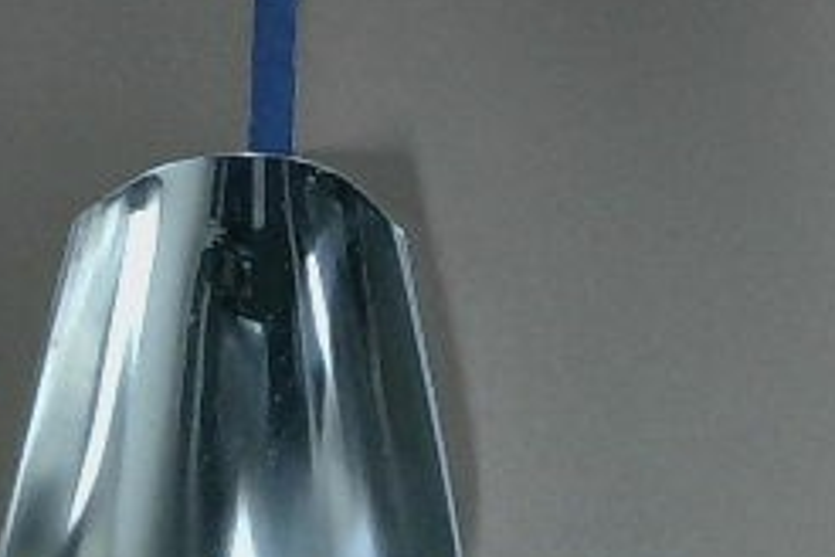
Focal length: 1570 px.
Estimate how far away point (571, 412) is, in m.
0.35
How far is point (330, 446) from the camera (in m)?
0.33
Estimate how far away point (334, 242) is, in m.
0.34
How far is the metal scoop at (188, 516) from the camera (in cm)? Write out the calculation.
Real size ~ 9.2 cm
Endpoints: (11, 516), (453, 516)
Size in the image = 453 - 11 = 442 px
Distance = focal length * real size / size in the image = 1570 * 9.2 / 442 = 32.7 cm
